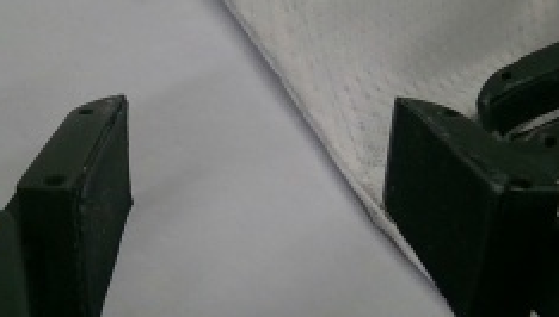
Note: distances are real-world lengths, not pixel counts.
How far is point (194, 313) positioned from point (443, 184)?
8.1cm

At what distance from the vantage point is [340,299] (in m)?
0.160

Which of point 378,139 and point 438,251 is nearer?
point 438,251

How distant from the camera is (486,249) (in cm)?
7.8

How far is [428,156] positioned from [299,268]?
0.076 meters

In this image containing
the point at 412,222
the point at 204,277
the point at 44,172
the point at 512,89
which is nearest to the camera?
the point at 44,172

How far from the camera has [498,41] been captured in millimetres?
225

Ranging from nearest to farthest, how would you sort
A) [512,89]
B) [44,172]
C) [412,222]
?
1. [44,172]
2. [412,222]
3. [512,89]

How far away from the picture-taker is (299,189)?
16.7 cm

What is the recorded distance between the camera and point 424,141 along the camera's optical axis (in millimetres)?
94

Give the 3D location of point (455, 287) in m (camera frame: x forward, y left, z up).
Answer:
(0.086, -0.027, -0.020)

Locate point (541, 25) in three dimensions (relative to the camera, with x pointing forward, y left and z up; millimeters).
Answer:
(238, -112, 58)

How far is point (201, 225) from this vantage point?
0.150m

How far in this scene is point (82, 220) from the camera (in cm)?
7.1

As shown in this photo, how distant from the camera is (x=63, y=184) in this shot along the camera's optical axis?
0.069 metres

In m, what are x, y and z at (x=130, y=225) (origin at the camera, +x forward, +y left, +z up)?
(0.141, 0.041, -0.019)

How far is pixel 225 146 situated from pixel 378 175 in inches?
2.09

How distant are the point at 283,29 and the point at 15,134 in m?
0.096

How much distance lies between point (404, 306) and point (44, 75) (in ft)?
0.426

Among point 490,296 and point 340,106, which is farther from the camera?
point 340,106

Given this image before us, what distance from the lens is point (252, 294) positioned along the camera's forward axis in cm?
14.9

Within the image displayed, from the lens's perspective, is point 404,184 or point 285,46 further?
point 285,46

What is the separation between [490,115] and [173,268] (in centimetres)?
10.8
